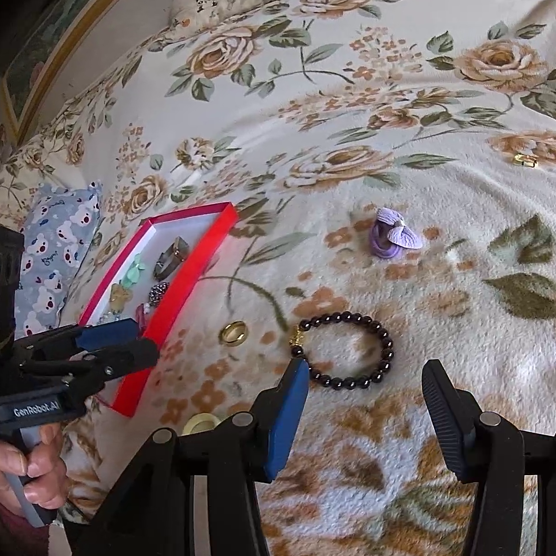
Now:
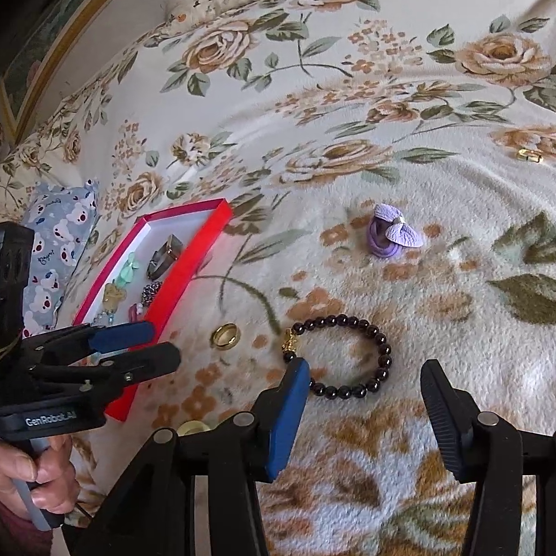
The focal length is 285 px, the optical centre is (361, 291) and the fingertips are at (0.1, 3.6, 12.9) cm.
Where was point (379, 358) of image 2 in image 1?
[382, 351]
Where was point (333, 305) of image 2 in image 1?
[337, 303]
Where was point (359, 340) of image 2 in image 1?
[363, 335]
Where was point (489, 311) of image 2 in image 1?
[485, 308]
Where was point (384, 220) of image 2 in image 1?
[386, 223]
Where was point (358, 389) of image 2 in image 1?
[362, 380]
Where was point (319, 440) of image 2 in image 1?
[326, 428]
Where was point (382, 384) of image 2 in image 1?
[385, 375]
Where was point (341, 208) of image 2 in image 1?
[344, 211]
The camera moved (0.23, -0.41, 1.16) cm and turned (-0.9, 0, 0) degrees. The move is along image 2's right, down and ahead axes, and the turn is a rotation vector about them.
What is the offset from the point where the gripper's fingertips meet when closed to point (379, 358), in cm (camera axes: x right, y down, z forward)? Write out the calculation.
In image 1: (382, 351)
Lens distortion: small
Corrected for the turn = (382, 351) rotated by (0.9, 0, 0) degrees = (382, 346)
Disparity in y = 346 − 358 = -12 px
Pixels from centre = 346 − 291 = 55 px
Depth = (focal length × move down − pixels from centre × move ahead) ÷ disparity = (285 × (-0.41) − 55 × 1.16) ÷ (-12) = (-116.85 − 63.8) ÷ (-12) = -180.65 ÷ (-12) = 15.1 cm
Right of the camera ≈ 0.9 cm
Down from the camera ≈ 3.7 cm
Offset = (right, down, depth) − fingertips = (0.9, 3.7, 15.1) − (0.1, 3.6, 12.9) = (0.8, 0.1, 2.2) cm
Between the fingers? no
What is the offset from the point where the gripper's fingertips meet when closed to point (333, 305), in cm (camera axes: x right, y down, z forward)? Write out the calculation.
In image 1: (337, 303)
Lens distortion: small
Corrected for the turn = (337, 303) rotated by (0.9, 0, 0) degrees = (337, 299)
Disparity in y = 299 − 305 = -6 px, too small to triangulate
Depth ≈ 19.1 cm
Right of the camera = (x − centre x) × depth ÷ focal length = (333 − 361) × 19.1 ÷ 285 = -1.9 cm
Down from the camera = (y − centre y) × depth ÷ focal length = (305 − 291) × 19.1 ÷ 285 = 0.9 cm
Offset = (right, down, depth) − fingertips = (-1.9, 0.9, 19.1) − (0.1, 3.6, 12.9) = (-2.0, -2.7, 6.2) cm
Between the fingers? no
